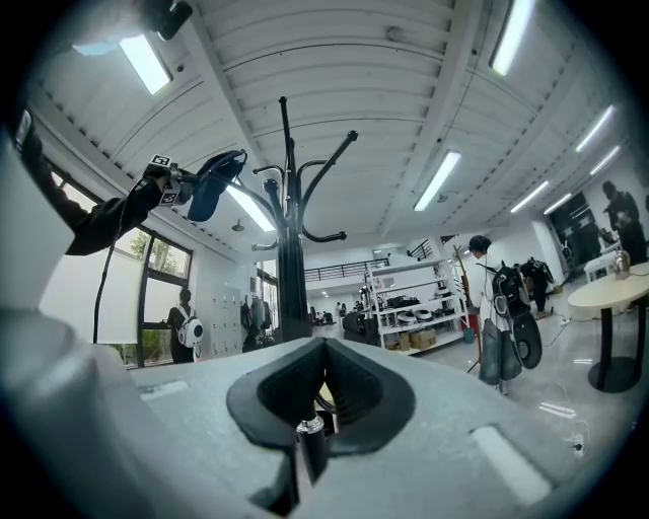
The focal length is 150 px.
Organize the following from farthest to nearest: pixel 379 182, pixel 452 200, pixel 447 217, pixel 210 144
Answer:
1. pixel 447 217
2. pixel 452 200
3. pixel 379 182
4. pixel 210 144

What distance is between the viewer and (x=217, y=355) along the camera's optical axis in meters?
2.074

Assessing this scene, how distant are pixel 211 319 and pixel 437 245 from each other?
506.9 centimetres

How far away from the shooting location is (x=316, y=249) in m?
3.815

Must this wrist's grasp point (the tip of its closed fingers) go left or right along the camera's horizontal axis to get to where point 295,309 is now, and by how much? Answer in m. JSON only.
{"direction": "left", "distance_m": 0.051}

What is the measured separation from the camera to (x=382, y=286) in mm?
2829

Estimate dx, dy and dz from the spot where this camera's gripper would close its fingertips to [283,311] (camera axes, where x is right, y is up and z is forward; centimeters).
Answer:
(-7.3, -3.4, 15.3)

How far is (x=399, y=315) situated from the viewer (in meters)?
2.961

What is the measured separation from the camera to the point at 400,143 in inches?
57.81

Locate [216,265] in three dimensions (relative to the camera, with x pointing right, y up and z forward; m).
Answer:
(-2.524, -0.049, 3.005)

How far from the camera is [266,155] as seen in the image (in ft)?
4.786

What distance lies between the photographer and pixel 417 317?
277.1cm

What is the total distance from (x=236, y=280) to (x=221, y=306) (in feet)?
4.206

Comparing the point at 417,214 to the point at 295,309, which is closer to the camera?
the point at 295,309

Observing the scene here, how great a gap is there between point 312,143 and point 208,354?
3429 millimetres

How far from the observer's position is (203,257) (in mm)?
2636

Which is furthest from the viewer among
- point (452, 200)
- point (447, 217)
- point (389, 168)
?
point (447, 217)

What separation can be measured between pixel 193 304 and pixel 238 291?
40.39 inches

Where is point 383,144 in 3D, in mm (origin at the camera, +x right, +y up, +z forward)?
(648, 1398, 1489)

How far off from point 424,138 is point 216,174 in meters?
2.049

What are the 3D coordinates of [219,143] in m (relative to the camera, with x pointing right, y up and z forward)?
(-1.141, 1.250, 1.158)

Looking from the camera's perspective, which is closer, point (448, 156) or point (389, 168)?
point (448, 156)

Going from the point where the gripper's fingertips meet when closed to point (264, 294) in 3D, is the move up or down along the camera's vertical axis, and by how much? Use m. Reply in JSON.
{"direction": "down", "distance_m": 0.903}

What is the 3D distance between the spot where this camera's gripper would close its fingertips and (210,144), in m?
2.067

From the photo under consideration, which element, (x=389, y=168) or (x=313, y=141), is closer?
(x=313, y=141)

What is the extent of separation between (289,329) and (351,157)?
201.9 cm

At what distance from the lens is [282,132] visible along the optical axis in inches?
48.75
